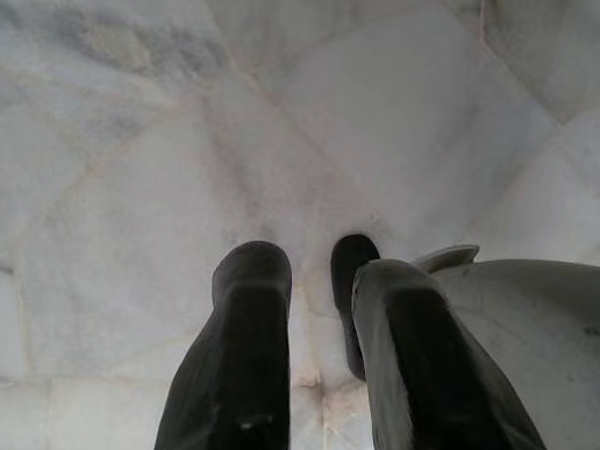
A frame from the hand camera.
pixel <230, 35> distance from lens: 0.69 metres
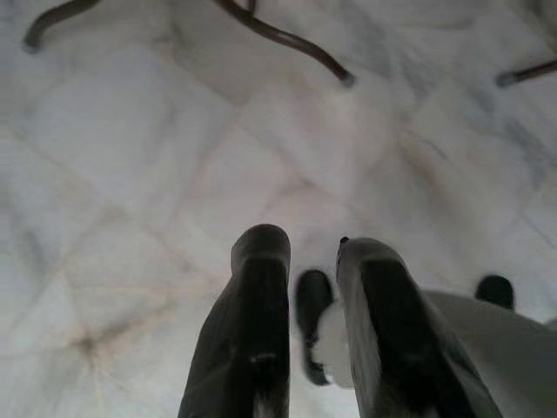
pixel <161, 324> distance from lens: 0.66 metres
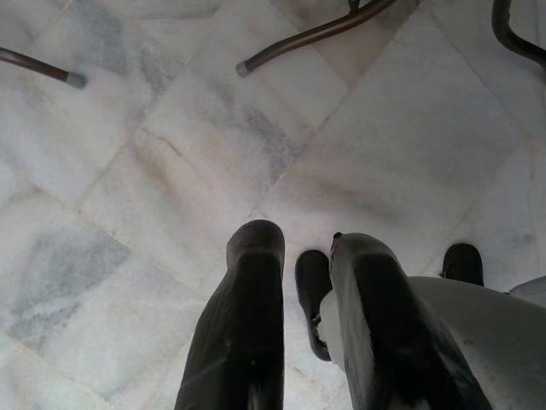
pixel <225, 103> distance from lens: 0.69 metres
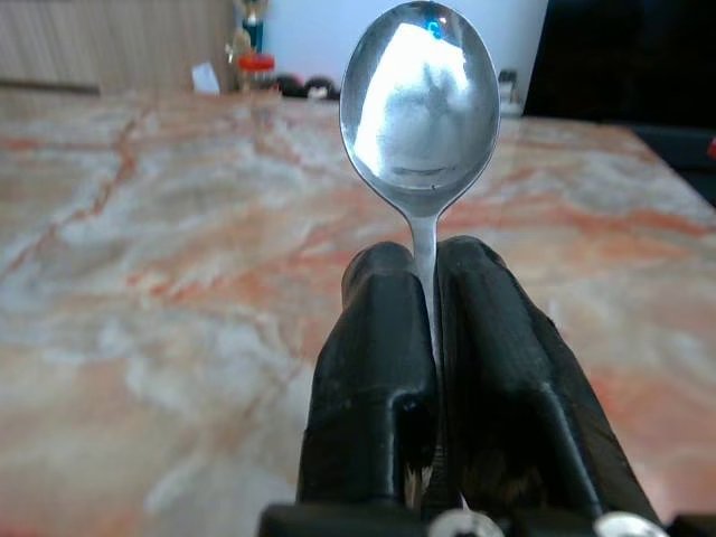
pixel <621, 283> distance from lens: 0.34 metres
